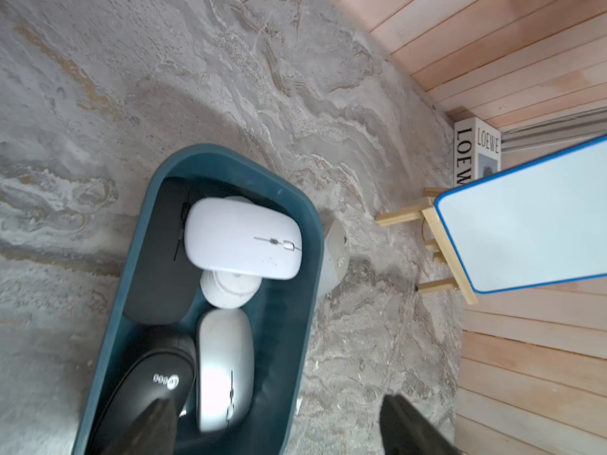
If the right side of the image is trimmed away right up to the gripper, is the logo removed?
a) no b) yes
a
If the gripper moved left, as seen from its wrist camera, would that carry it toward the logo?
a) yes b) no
a
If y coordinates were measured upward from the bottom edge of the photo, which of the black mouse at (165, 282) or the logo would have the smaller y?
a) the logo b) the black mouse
a
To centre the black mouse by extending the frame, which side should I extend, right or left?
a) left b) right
a
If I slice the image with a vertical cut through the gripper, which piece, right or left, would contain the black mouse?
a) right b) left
b
